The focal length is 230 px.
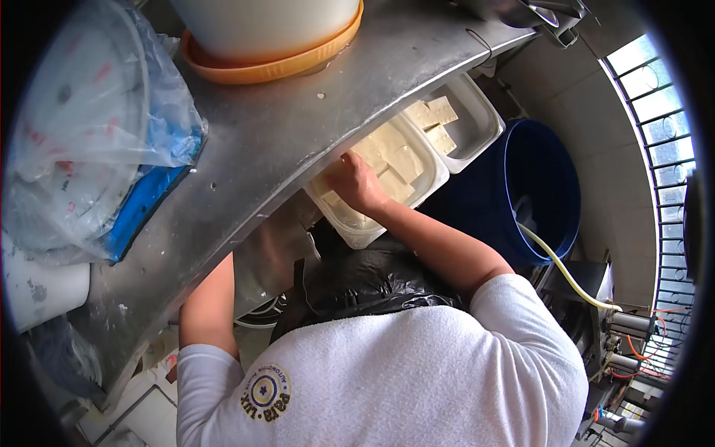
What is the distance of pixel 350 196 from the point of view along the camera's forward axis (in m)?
0.433

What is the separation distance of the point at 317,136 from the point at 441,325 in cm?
20.1

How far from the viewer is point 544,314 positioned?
0.627 ft

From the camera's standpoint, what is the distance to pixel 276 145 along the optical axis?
0.125m

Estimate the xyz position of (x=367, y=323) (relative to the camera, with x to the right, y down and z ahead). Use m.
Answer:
(0.017, 0.104, 0.233)

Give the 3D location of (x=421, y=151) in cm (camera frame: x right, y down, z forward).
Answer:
(16.7, -18.5, 51.7)

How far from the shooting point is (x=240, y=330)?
136.5 centimetres

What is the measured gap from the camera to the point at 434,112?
22.08 inches

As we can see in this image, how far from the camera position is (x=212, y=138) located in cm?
11.9

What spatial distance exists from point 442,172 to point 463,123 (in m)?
0.247

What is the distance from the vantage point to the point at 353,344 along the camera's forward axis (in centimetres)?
21.4

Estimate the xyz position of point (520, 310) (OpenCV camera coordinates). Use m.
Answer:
(0.201, 0.098, 0.206)

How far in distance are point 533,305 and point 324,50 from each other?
1.119 feet

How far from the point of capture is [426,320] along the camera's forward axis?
21.6 cm

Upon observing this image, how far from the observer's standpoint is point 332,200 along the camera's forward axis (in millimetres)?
511

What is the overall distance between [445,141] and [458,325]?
0.519 m

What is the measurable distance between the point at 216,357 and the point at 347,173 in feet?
1.235

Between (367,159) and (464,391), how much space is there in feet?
1.571
